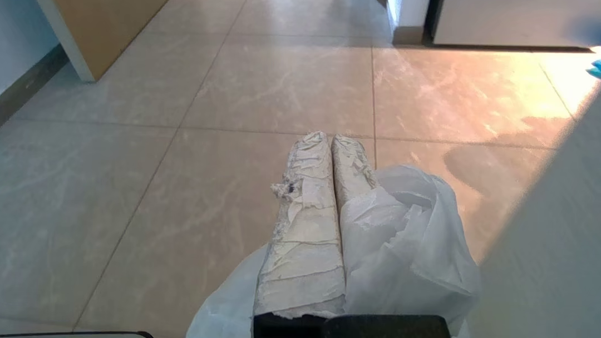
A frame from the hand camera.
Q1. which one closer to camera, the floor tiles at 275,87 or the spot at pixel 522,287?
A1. the spot at pixel 522,287

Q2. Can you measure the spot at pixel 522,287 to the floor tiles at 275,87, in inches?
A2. approximately 43.1 inches

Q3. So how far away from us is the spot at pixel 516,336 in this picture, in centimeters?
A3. approximately 31.9 centimeters

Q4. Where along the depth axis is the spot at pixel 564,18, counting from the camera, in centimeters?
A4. approximately 131.7 centimeters

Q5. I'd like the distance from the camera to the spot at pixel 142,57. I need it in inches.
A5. approximately 57.5 inches

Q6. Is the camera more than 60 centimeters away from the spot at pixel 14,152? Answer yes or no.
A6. yes

